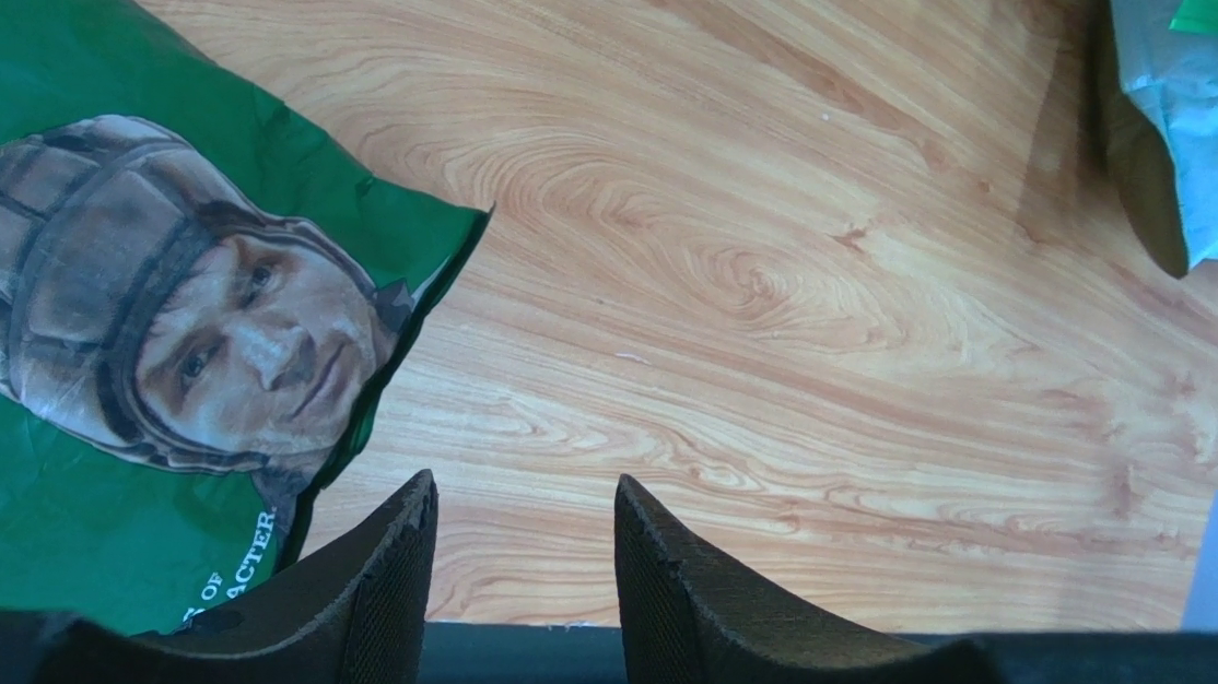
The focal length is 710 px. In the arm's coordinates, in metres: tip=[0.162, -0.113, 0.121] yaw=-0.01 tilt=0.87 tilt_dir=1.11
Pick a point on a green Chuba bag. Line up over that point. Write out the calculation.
Green Chuba bag: at (137, 282)
Going straight down, the gripper lands at: (374, 416)
Offset right in the image ~ -0.071 m
Offset up in the image ~ 0.043 m
Image right, in the arm's axes = (cos(yaw), sin(yaw)) = (cos(-0.01), sin(-0.01)) = (1.000, -0.010)
Image up, in the arm's axes = (-sin(yaw), cos(yaw)) = (0.010, 1.000)
Move = offset right * image right + offset up * image up = -0.071 * (1.000, -0.010) + 0.043 * (0.010, 1.000) = (-0.071, 0.044) m
Target = tip + move = (0.162, -0.113) + (-0.071, 0.044) = (0.091, -0.069) m
Length of the move = sqrt((-0.071)**2 + 0.044**2) = 0.084 m
Lined up before the move (within 0.02 m)? 0.084 >= 0.02, so no
